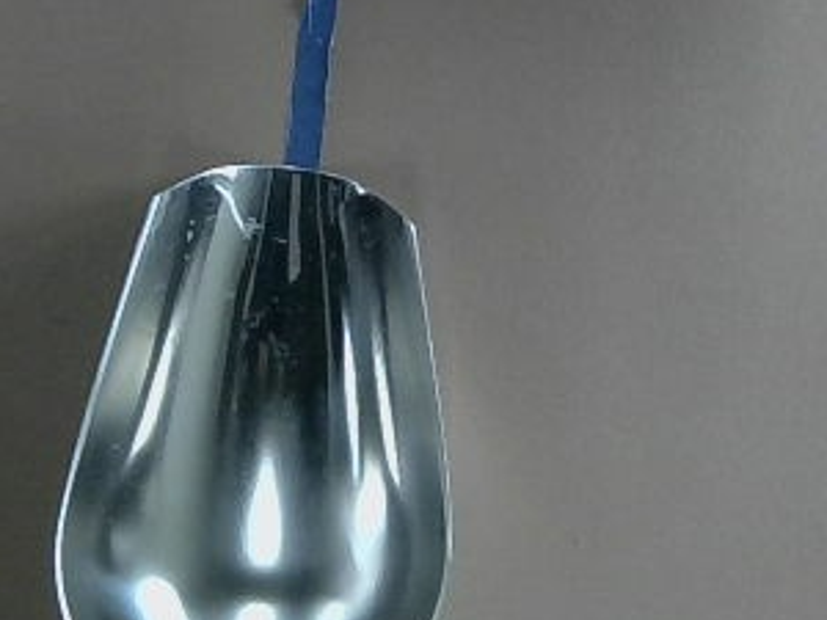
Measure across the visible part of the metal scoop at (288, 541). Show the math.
Actual size ≈ 9.7 cm
Endpoints: (67, 487), (441, 580)
Size in pixels = √((441 − 67)² + (580 − 487)²) = 385 px
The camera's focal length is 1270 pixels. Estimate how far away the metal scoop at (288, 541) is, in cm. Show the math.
Distance from the camera = focal length × actual size ÷ size in pixels = 1270 × 9.7 ÷ 385 = 32.0 cm
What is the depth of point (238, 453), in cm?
32.7
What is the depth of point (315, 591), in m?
0.32
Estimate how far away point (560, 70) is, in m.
0.36
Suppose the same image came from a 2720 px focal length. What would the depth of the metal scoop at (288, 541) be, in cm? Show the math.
Distance from the camera = focal length × actual size ÷ size in pixels = 2720 × 9.7 ÷ 385 = 68.5 cm
